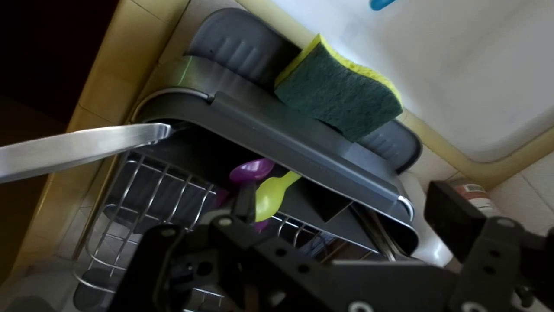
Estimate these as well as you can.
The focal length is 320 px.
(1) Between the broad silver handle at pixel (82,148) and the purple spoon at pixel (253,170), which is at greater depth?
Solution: My answer is the purple spoon.
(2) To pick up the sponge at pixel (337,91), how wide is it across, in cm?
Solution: 6.9 centimeters or so.
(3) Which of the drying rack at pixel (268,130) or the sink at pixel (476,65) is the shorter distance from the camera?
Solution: The drying rack is in front.
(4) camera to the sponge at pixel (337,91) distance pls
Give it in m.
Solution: Its depth is about 0.311 meters.
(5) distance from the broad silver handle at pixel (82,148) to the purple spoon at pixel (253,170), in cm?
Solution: Around 11.7 centimeters.
